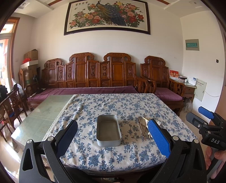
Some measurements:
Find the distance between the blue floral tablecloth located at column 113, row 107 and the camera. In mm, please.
The blue floral tablecloth located at column 113, row 107 is at a depth of 737 mm.
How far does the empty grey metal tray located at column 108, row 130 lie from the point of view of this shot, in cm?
The empty grey metal tray located at column 108, row 130 is at a depth of 49 cm.
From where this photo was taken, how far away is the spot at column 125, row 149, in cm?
The spot at column 125, row 149 lies at roughly 36 cm from the camera.
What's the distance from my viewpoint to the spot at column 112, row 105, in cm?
The spot at column 112, row 105 lies at roughly 76 cm from the camera.
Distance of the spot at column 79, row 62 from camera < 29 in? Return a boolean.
False
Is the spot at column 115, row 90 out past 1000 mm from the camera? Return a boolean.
True
